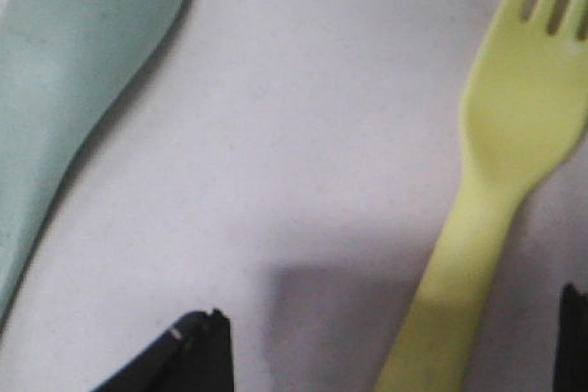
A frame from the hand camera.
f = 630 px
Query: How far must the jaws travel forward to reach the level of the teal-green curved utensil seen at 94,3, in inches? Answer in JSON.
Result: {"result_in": 1.8}
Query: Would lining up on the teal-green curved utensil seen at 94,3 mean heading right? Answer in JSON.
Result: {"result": false}
